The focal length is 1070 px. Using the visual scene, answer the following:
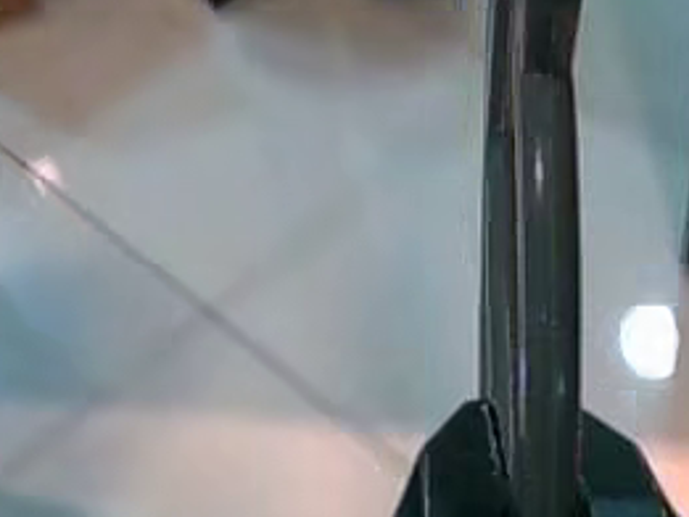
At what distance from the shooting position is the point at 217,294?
44.82 inches

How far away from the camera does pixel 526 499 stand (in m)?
0.078

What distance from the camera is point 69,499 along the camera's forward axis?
3.271ft

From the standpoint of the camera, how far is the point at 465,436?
8.7 cm

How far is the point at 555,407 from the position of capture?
81 mm
